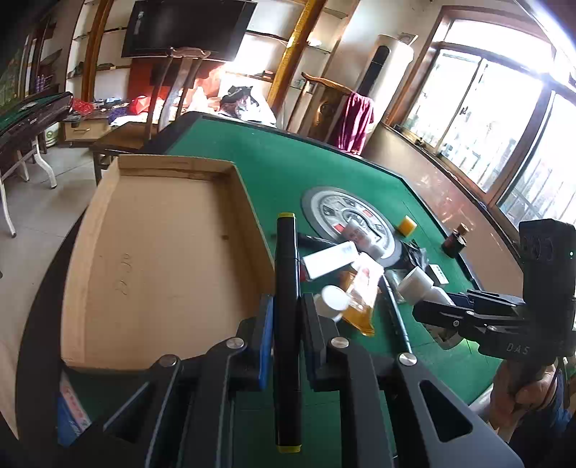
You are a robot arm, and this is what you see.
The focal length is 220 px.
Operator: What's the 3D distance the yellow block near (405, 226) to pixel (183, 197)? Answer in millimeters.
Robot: 447 mm.
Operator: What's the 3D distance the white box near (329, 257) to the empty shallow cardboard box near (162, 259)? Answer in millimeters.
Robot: 199 mm.
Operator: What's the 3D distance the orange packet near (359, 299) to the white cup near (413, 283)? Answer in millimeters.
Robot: 87 mm.
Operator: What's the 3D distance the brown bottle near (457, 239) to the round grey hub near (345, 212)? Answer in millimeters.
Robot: 354 mm.
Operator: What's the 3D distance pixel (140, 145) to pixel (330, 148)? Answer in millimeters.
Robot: 896 mm.
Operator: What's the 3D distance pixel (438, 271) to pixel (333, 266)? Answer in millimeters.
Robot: 249 mm.
